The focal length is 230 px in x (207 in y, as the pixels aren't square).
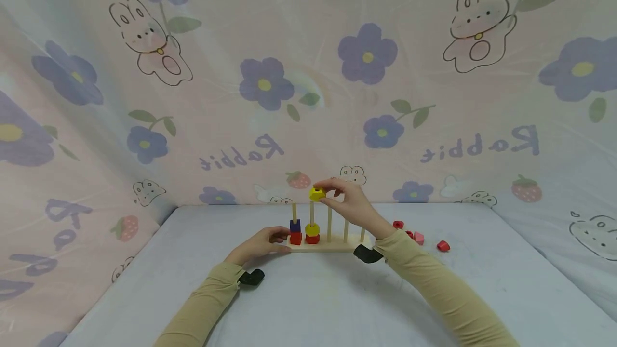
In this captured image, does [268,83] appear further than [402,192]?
No

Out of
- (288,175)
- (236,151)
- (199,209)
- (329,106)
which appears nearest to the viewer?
(329,106)

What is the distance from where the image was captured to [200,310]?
38.7cm

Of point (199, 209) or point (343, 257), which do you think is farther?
point (199, 209)

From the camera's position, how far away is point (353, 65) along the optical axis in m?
0.466

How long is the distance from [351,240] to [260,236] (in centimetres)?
22.8

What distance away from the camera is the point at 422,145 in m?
0.601

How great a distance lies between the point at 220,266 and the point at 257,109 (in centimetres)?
37.9

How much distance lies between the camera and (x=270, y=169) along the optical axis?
63.3 cm

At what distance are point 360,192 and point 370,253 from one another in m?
0.128

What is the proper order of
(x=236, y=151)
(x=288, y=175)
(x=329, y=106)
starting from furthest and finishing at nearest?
(x=288, y=175), (x=236, y=151), (x=329, y=106)

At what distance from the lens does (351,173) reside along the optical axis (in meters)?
0.660

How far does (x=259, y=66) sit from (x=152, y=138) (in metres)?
0.358

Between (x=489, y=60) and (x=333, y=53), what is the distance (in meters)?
0.309

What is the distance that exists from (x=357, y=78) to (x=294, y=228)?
0.405m

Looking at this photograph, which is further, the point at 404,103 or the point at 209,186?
the point at 209,186

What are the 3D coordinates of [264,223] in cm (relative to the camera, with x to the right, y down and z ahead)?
(-13.5, 17.8, 71.0)

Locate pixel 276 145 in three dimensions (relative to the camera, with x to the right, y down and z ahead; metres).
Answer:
(-0.079, -0.077, 0.583)

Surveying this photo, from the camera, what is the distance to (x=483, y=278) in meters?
0.481

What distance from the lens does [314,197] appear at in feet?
1.543

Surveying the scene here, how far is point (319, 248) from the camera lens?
22.12 inches

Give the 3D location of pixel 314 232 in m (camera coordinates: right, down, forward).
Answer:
(0.018, 0.162, 0.554)

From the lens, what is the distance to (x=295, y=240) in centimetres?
56.3
